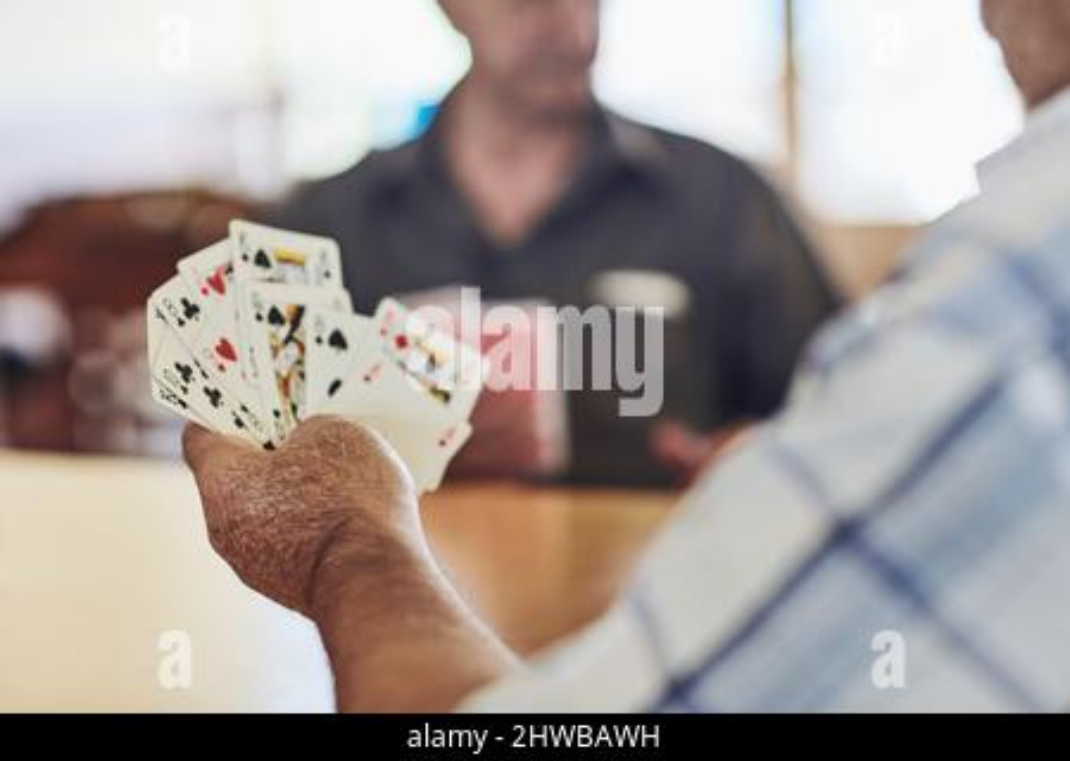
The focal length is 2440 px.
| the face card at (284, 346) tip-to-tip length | 0.08 metres. |
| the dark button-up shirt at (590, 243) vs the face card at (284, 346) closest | The face card. |
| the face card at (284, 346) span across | 0.05 metres. |
